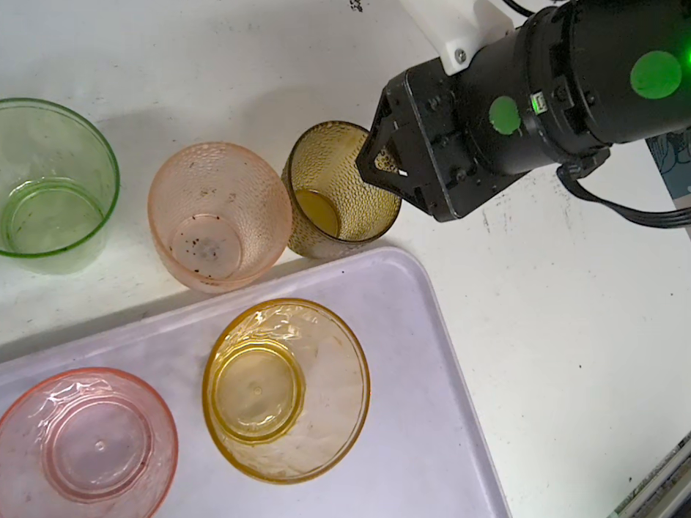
What is the depth value of the surface at (80, 462)? A rough figure will do. Answer in a sentence.
Answer: It's 28 cm away.
What is the depth value of the surface at (323, 330)? A rough figure will do. Answer in a sentence.
Answer: It's 28 cm away.
What is the depth value of the surface at (640, 248)? A rough figure will do. Answer in a sentence.
Answer: It's 49 cm away.
What is the depth value of the surface at (197, 26)? A rough figure will do. Answer in a sentence.
Answer: It's 37 cm away.
What is the depth value of the surface at (462, 198)? A rough figure will do. Answer in a sentence.
Answer: It's 22 cm away.
